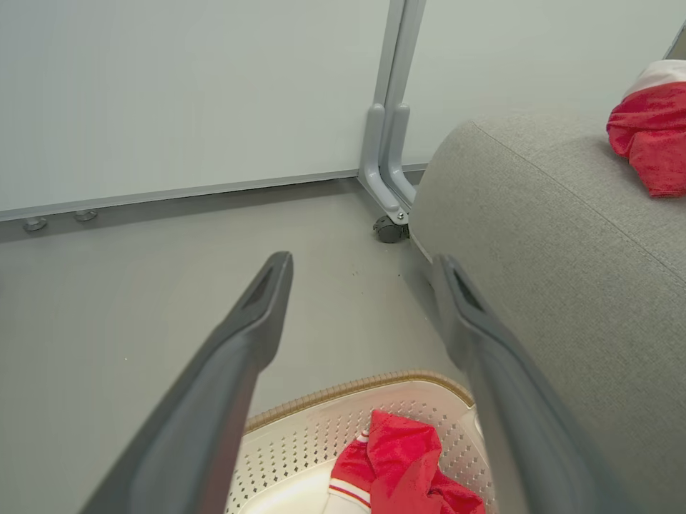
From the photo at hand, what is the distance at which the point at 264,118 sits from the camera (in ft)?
2.17

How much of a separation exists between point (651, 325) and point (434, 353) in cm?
32.7

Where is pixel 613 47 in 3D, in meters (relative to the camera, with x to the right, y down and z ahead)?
(0.747, -0.580, 0.896)

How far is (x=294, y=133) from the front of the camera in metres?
0.71

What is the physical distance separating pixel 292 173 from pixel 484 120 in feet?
1.37

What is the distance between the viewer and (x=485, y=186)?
1.461ft

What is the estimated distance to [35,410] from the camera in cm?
44.6

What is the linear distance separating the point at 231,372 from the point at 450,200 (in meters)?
0.48

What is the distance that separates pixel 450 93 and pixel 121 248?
0.78 m

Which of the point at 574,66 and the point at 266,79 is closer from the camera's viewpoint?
the point at 266,79

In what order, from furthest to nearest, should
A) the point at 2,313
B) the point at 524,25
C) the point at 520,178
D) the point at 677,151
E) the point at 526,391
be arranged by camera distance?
the point at 524,25, the point at 2,313, the point at 520,178, the point at 677,151, the point at 526,391

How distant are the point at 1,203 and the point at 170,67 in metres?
0.37

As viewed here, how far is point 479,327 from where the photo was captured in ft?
0.25

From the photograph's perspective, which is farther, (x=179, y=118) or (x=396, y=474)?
(x=179, y=118)

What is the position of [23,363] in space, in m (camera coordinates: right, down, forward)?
(-0.448, 0.151, 0.486)

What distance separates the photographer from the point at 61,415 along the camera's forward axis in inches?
17.59

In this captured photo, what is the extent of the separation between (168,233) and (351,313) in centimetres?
40.3

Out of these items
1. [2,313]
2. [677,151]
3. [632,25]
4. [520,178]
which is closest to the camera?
[677,151]

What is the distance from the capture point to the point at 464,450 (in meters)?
0.38

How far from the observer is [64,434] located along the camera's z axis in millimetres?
433

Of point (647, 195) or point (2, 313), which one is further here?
point (2, 313)

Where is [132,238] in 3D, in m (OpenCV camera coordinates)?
(-0.409, -0.037, 0.682)

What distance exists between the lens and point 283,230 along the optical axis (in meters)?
0.75
